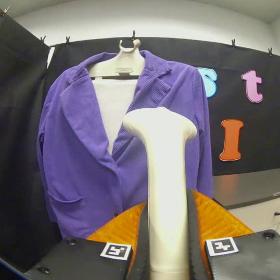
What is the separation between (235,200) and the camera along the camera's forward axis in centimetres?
40.2

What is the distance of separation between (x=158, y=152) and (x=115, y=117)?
0.28 metres

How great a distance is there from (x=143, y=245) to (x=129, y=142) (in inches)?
12.09

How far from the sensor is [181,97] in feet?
1.27

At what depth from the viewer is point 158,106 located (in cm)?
38.0

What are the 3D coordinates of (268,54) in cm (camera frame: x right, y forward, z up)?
(114.1, 103.6, 90.8)

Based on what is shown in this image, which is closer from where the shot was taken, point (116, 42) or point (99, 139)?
point (99, 139)

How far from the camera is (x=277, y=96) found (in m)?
1.00

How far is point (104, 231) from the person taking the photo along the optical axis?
8.9 cm

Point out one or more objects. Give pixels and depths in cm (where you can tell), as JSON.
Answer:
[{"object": "white inner garment", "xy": [113, 108], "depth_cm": 40.2}, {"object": "cream garment steamer", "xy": [163, 164], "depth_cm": 13.4}, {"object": "purple jacket", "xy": [82, 144], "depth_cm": 37.7}, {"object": "pale hanger", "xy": [125, 63]}]

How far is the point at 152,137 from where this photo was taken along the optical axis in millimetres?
154

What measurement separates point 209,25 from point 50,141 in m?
2.14

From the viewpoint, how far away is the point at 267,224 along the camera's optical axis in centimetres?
38.6

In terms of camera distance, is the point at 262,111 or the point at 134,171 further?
the point at 262,111

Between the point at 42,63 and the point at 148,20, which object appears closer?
the point at 42,63

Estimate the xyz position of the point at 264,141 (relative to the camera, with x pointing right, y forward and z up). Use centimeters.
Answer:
(90.1, 101.1, -2.5)

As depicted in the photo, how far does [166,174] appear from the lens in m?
0.13

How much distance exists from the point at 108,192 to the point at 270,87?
142.5 cm
